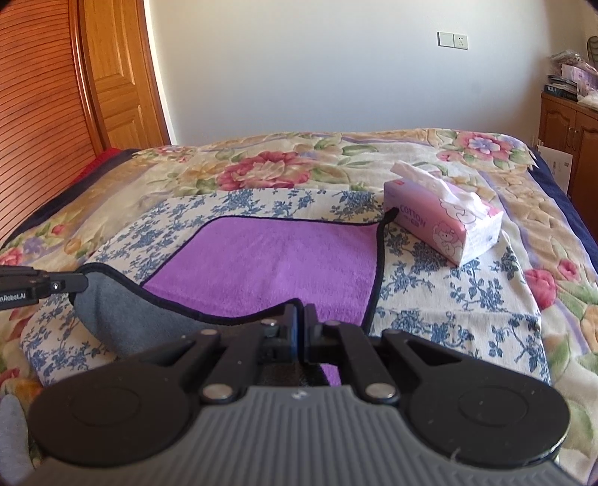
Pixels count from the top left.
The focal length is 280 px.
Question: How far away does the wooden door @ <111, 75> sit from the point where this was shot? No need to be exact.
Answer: Estimated at 44 in.

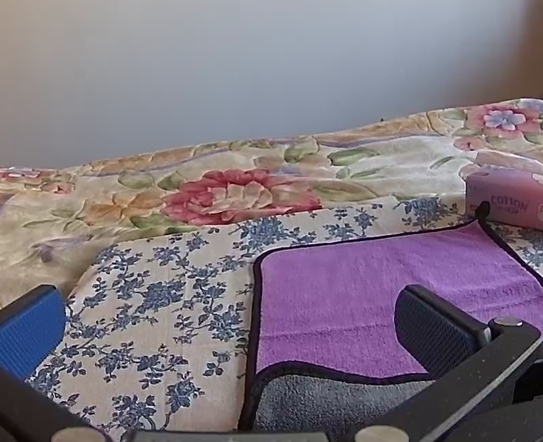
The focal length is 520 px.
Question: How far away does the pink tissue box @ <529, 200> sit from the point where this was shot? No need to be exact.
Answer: Estimated at 22 in.

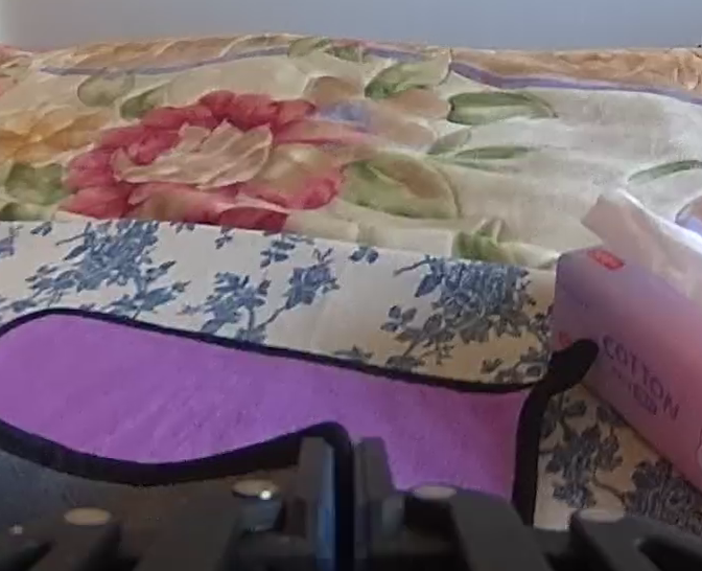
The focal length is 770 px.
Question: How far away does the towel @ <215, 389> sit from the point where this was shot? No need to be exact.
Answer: Estimated at 13 in.

